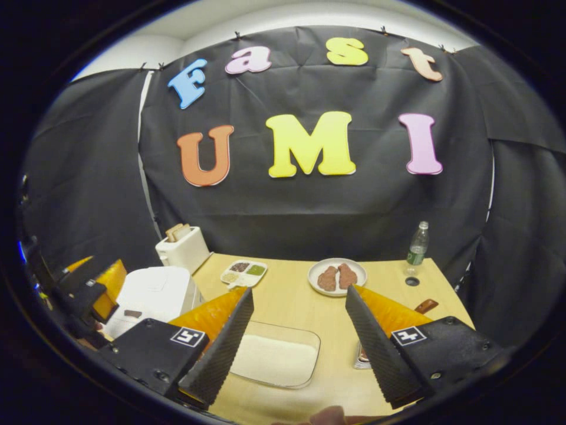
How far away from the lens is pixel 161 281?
0.361 meters

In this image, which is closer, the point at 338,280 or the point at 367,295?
the point at 367,295

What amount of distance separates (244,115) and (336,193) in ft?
1.872

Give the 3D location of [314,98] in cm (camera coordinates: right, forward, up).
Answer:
(12.6, 68.2, 56.5)

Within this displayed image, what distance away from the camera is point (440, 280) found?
17.27 inches

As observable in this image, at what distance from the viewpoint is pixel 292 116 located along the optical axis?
72.2 cm

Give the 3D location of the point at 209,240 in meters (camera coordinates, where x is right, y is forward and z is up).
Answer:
(-0.380, 0.910, -0.160)

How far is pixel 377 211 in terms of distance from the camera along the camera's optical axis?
0.719 metres

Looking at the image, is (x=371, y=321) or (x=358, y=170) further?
(x=358, y=170)

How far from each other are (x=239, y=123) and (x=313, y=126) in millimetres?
330

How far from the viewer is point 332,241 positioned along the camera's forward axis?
0.792 m

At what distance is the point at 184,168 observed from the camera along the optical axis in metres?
0.824

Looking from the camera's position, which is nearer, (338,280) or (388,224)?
(338,280)

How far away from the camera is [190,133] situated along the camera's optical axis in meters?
0.768

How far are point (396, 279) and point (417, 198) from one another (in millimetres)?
403

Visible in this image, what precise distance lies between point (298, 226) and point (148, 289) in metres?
0.634

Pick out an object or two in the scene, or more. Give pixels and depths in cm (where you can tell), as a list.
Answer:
- green-labelled bottle (417, 243): 49.1 cm
- cooker (151, 294): 30.9 cm
- wooden table (296, 301): 51.9 cm
- divided condiment dish (243, 273): 67.7 cm
- holder (359, 356)

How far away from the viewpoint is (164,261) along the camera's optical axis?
0.607 metres
